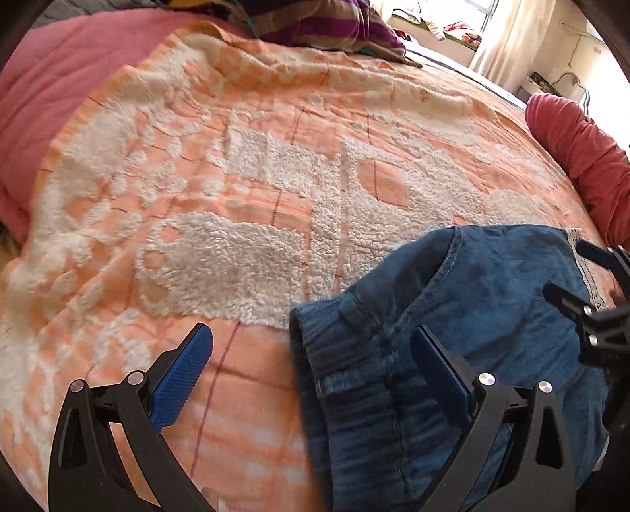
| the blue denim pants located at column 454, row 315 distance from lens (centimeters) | 12.0 |
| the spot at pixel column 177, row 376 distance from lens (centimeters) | 7.3 |
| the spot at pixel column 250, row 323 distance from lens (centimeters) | 12.7 |
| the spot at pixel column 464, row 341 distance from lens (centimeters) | 11.1 |
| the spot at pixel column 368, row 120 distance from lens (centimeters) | 26.1 |
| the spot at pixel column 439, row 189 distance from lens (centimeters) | 21.6 |
